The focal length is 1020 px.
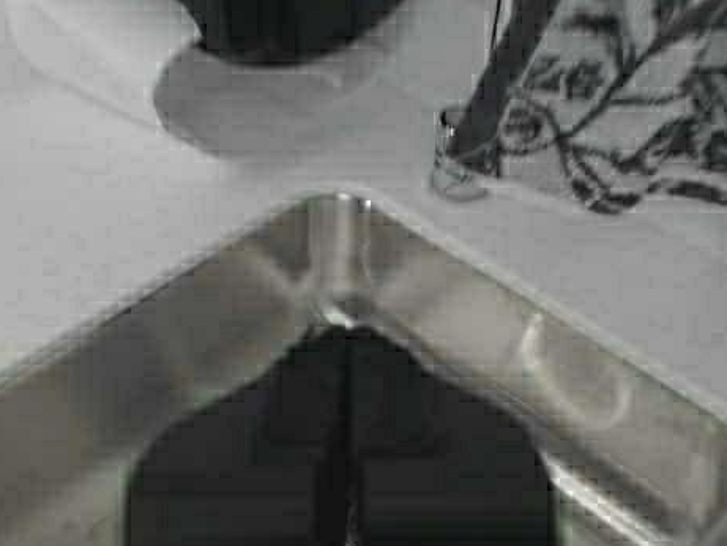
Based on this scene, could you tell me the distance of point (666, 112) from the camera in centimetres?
39.4

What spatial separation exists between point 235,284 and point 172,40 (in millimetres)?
157

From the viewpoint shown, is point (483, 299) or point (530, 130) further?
point (483, 299)

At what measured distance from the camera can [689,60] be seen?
1.243 ft

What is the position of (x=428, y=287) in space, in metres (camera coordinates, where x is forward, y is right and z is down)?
(0.658, 0.042, 0.010)

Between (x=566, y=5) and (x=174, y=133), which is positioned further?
(x=174, y=133)

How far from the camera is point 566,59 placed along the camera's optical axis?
0.398 m

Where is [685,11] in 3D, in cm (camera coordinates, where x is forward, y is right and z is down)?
(37.4, 11.9, -9.7)

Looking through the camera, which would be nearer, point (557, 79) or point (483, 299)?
point (557, 79)

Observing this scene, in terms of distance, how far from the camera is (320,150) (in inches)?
27.27

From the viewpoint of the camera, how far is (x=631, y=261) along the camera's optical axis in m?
0.610

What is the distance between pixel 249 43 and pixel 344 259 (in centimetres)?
16.8

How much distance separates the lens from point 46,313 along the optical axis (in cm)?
58.3

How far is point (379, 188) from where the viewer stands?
0.666 metres

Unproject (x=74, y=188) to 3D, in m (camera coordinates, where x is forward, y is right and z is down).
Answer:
(0.661, -0.186, -0.055)

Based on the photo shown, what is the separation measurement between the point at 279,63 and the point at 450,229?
0.145 meters

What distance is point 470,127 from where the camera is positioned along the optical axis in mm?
415

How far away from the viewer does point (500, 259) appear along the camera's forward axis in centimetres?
61.7

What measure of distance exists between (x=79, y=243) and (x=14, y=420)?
117 millimetres

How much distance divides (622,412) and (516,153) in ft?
0.725

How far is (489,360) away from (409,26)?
0.785ft
